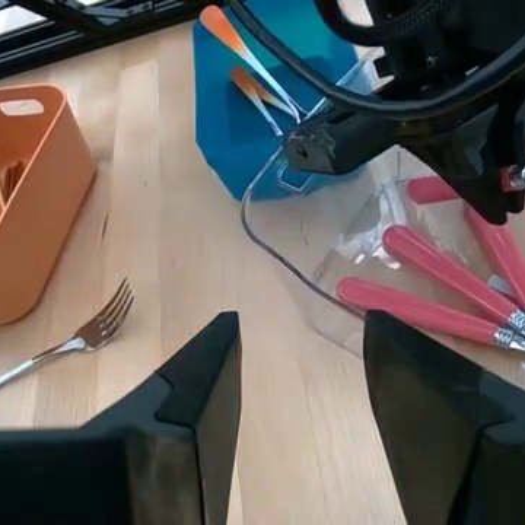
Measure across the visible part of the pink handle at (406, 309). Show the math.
Real size ≈ 9.8 cm
Edges: (337, 287), (496, 338)
Size in pixels = √((496 - 337)² + (338 - 287)²) = 167 px
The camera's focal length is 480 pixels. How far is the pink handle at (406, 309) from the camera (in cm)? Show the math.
Distance from the camera = focal length × real size / size in pixels = 480 × 9.8 / 167 = 28.2 cm
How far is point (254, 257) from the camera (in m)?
0.353
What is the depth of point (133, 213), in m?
0.409
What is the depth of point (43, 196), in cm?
36.1
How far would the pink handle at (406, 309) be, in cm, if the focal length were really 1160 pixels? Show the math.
Distance from the camera = focal length × real size / size in pixels = 1160 × 9.8 / 167 = 68.1 cm
